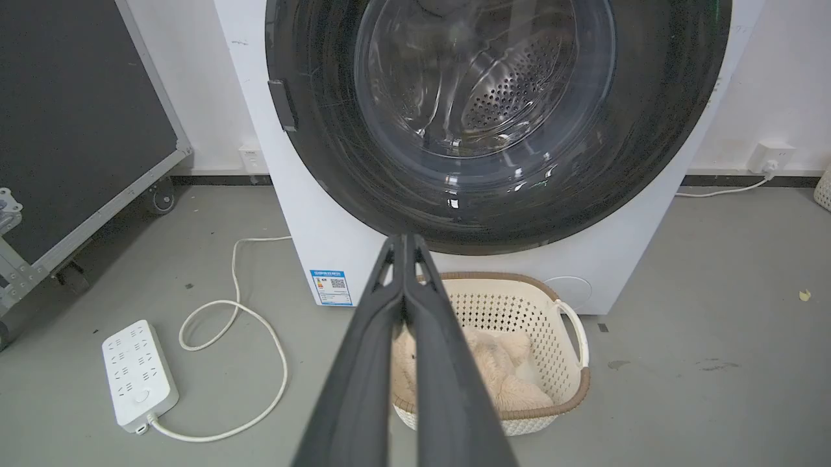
<question>Not the length, the width: how wide is the white power strip at (143, 388)?</question>
<answer>about 110 mm</answer>
<question>Please give distance of the cream basket at (503, 302) from the white power strip at (143, 388).</question>
<answer>about 689 mm</answer>
